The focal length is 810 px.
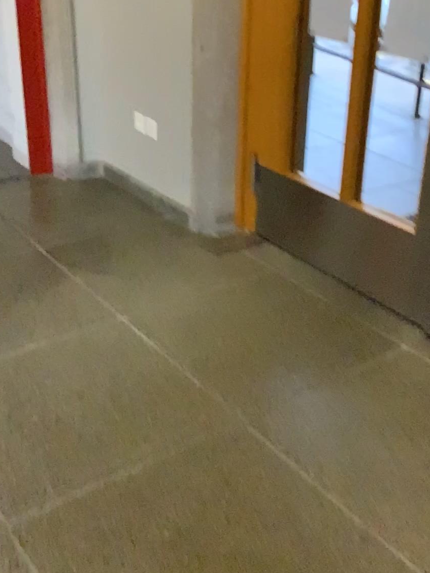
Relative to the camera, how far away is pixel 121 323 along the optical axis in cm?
275

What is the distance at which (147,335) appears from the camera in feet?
8.82

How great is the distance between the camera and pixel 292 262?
3232 mm

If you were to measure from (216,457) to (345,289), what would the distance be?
3.53 ft

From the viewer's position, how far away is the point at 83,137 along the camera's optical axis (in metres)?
4.01

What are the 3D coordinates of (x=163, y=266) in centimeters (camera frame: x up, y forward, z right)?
(8, 317, -20)

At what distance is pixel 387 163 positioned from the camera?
4.16m

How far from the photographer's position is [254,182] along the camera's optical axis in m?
3.33

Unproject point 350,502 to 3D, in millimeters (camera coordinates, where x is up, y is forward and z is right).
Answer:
(-523, 1999, 328)

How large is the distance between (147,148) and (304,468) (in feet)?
6.58

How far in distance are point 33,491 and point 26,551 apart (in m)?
0.20

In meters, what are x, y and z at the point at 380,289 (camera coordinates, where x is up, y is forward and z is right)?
(-0.01, 2.86, 0.59)

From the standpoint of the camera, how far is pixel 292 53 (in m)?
2.96

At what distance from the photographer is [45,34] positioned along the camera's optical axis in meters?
3.73

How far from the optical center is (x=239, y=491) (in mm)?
2035

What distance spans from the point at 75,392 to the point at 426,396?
103 centimetres
